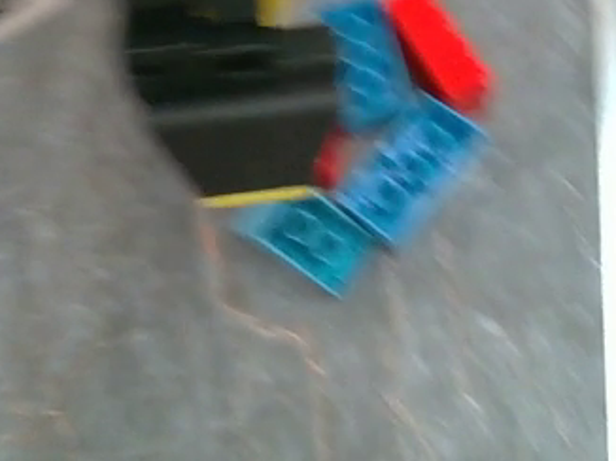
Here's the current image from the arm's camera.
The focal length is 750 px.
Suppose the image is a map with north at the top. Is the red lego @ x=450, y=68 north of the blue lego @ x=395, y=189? yes
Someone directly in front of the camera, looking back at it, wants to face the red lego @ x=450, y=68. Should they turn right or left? left
